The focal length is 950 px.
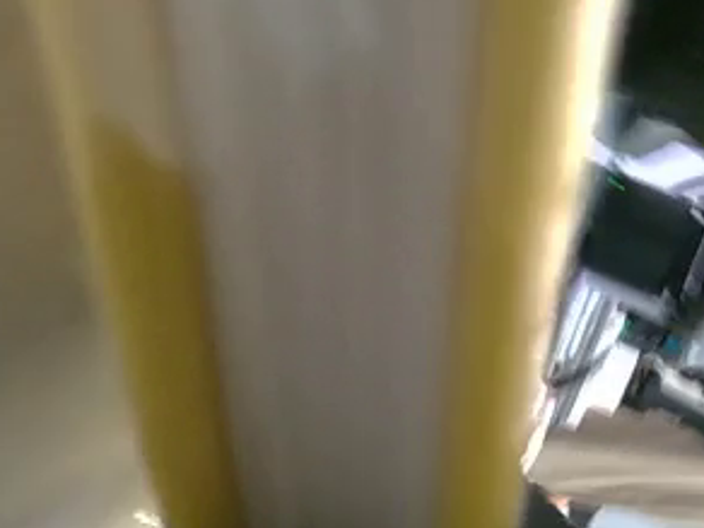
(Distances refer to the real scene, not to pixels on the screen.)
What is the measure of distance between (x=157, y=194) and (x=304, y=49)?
0.044ft

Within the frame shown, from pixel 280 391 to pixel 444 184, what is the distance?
18mm

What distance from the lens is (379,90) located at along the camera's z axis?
0.185ft

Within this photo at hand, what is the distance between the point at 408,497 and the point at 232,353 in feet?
0.055

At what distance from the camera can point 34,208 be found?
102 mm

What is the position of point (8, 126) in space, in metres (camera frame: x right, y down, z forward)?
(-0.034, -0.013, 0.093)

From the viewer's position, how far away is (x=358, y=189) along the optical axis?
0.059 metres

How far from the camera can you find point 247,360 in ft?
0.209

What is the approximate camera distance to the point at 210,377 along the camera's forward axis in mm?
64

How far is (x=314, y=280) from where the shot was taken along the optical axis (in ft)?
0.201

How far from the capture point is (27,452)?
0.121 m

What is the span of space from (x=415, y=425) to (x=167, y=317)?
1.9cm

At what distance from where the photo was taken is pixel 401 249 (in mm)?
60

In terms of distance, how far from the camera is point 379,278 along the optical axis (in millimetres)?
61

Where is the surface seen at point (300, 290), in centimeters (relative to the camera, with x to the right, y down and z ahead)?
(-0.3, 0.2, 6.2)

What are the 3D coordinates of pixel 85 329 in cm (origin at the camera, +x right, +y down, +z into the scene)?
(-3.4, 0.8, 12.2)
